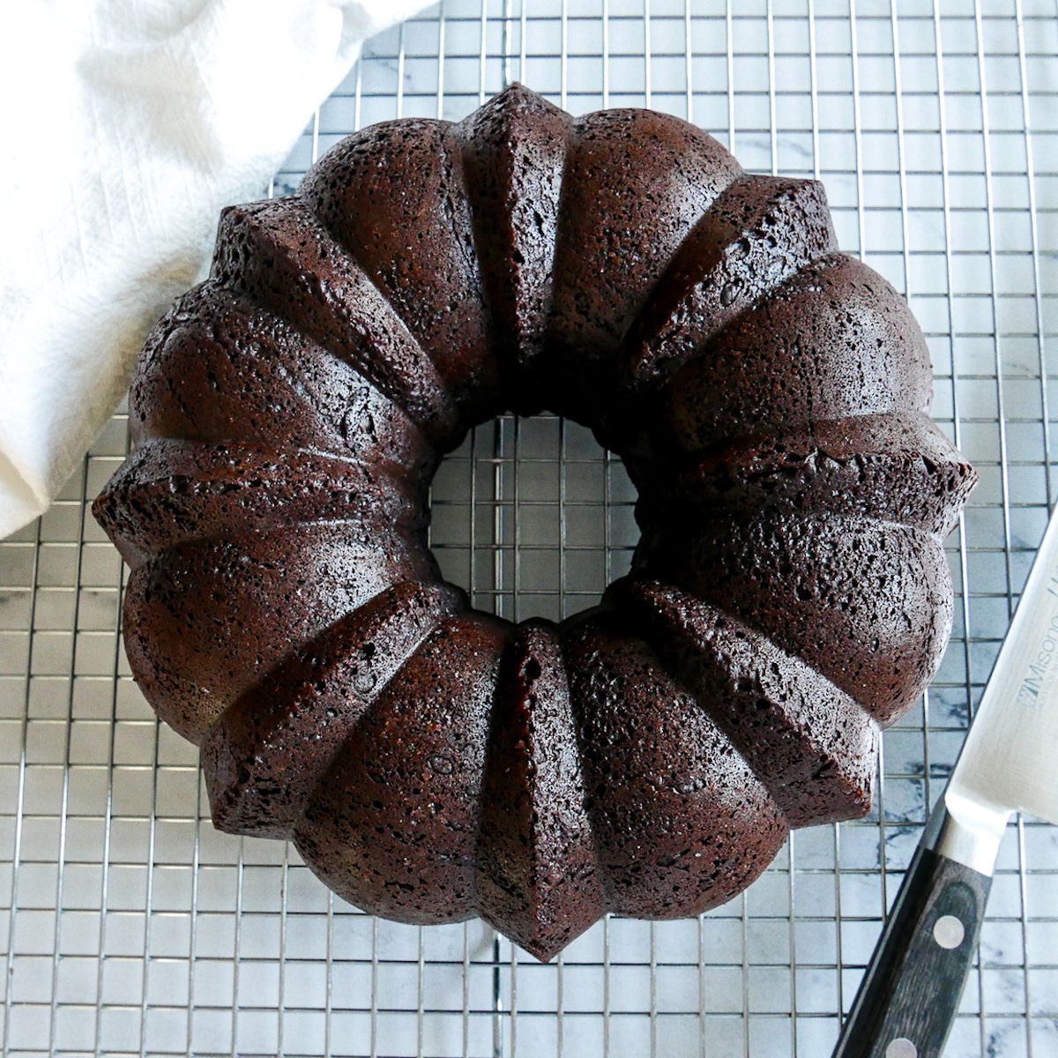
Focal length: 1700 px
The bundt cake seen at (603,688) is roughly 24 centimetres across.
